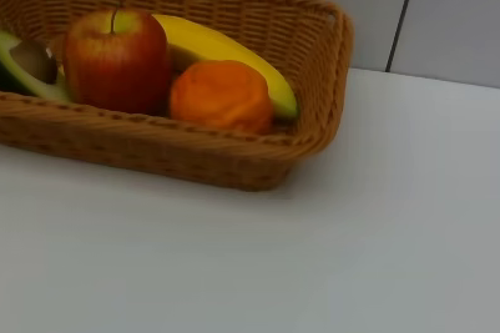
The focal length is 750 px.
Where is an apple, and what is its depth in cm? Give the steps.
Location: (119, 66)
Edge pixels: (65, 55), (171, 64)
Apparent size = sqrt((171 - 65)^2 + (64 - 55)^2) = 106 px
Physical size ≈ 7.7 cm
Distance from the camera = focal length * physical size / apparent size = 750 * 7.7 / 106 = 54.5 cm
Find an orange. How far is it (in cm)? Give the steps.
Location: (223, 94)
Edge pixels: (173, 86), (270, 101)
Apparent size = sqrt((270 - 173)^2 + (101 - 86)^2) = 98 px
Physical size ≈ 7.0 cm
Distance from the camera = focal length * physical size / apparent size = 750 * 7.0 / 98 = 53.6 cm
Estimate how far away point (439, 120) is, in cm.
63.5
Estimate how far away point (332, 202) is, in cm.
55.8
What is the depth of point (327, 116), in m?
0.513
